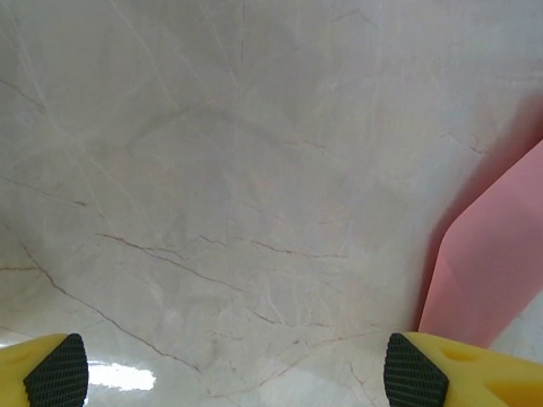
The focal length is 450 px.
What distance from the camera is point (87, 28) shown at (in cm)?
9.0

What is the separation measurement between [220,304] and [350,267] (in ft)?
0.178

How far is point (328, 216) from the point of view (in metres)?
0.150

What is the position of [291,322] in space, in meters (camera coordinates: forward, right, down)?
(0.153, 0.006, 0.040)

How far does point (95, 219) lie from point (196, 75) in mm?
43

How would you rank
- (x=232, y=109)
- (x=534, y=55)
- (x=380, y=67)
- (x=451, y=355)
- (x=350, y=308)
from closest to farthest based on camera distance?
(x=451, y=355) → (x=232, y=109) → (x=380, y=67) → (x=350, y=308) → (x=534, y=55)

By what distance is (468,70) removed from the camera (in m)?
0.175

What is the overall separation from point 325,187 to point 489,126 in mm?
93

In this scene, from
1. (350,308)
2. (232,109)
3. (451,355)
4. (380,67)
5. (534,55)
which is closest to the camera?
(451,355)

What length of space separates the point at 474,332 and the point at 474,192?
0.062 metres

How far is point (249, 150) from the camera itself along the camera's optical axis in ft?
0.405

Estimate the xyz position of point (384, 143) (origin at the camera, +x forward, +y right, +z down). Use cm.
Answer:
(15.7, 3.9, -2.1)

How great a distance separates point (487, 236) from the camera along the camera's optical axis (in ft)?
0.648

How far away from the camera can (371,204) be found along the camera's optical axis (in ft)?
0.530

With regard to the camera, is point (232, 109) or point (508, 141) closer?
point (232, 109)

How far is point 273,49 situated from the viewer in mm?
119

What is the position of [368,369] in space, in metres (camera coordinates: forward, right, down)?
(0.188, 0.039, 0.068)

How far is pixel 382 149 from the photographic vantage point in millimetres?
158

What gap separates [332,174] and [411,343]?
2.76 inches

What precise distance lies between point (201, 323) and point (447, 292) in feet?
0.384

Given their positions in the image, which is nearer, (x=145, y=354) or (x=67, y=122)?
(x=67, y=122)

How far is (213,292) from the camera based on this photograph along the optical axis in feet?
0.424

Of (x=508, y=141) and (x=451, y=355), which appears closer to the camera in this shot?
(x=451, y=355)
